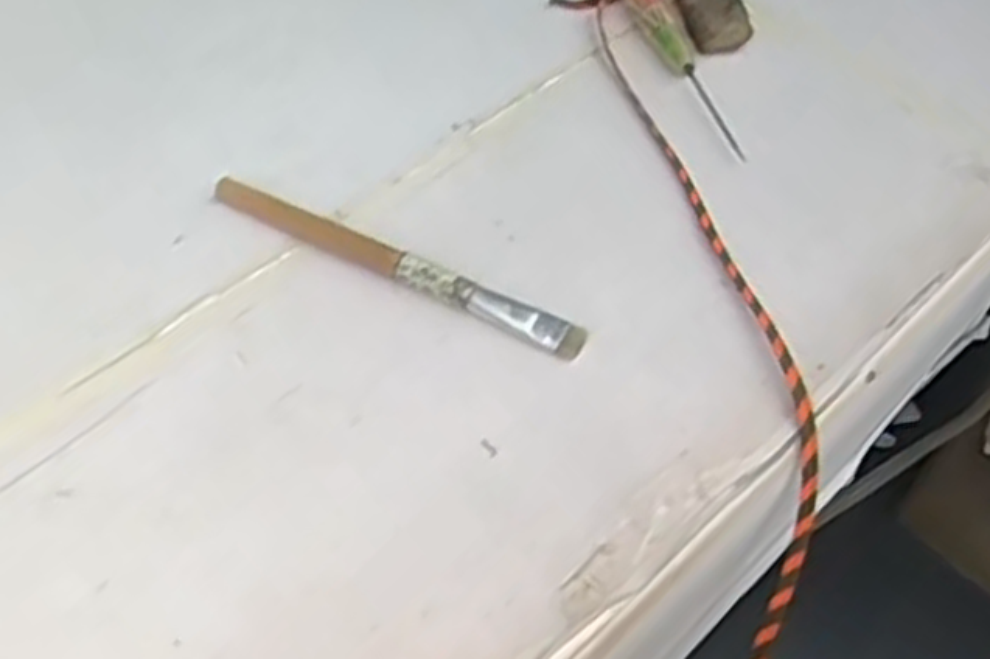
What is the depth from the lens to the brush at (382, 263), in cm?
36.6
